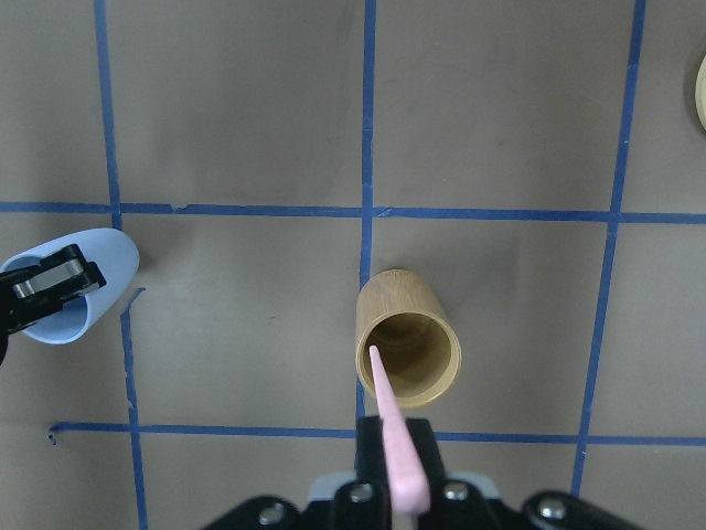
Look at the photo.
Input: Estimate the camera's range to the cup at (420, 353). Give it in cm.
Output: About 47.3 cm.
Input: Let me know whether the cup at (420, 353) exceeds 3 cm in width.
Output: Yes.
